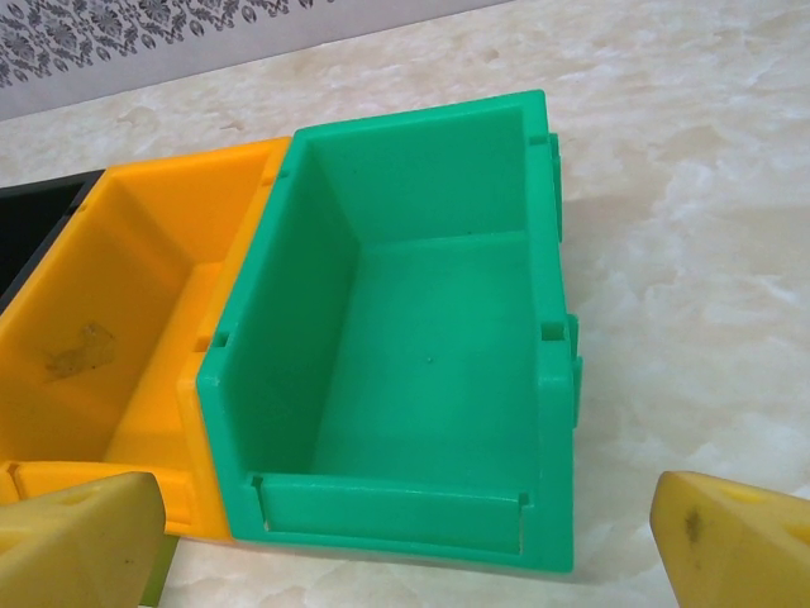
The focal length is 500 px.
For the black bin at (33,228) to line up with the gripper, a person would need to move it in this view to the right.
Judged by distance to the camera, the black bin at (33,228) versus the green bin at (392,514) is farther.
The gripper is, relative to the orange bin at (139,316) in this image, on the right.
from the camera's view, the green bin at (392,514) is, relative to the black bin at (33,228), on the right.
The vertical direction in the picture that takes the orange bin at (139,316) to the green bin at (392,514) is down.
